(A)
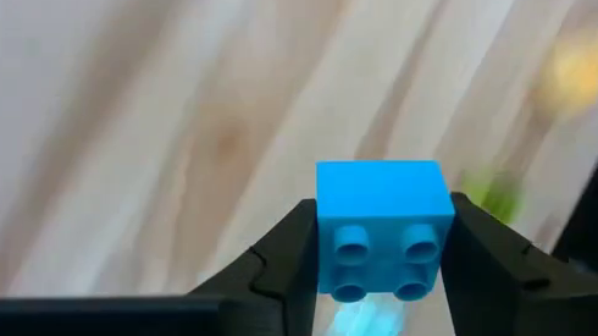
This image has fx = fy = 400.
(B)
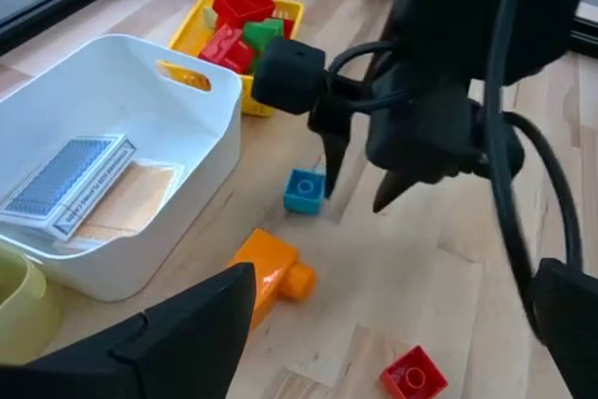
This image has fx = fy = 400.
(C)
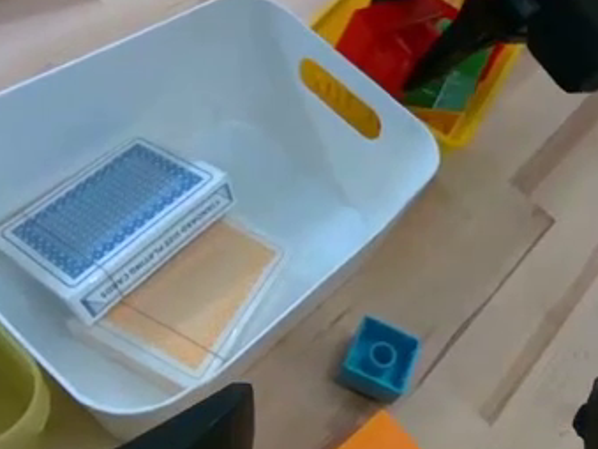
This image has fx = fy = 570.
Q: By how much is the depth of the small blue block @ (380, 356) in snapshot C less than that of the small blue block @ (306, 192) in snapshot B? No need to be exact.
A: 6cm
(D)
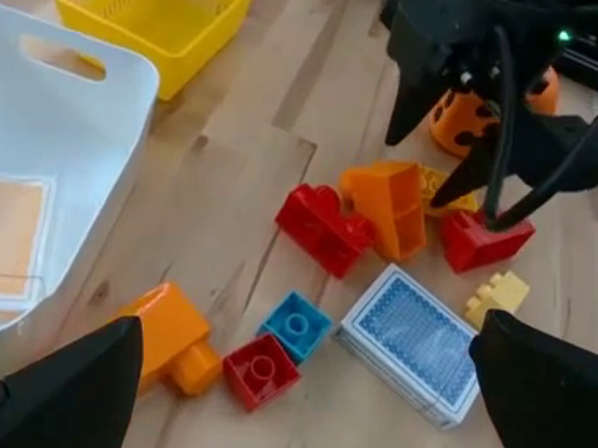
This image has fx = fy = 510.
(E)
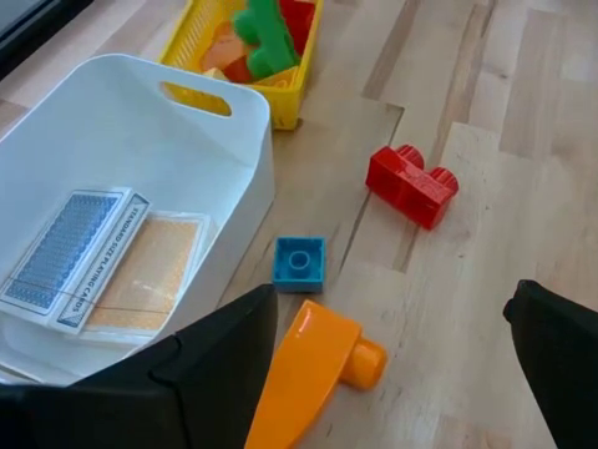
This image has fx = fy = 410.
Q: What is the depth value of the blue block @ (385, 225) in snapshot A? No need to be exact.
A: Roughly 9cm
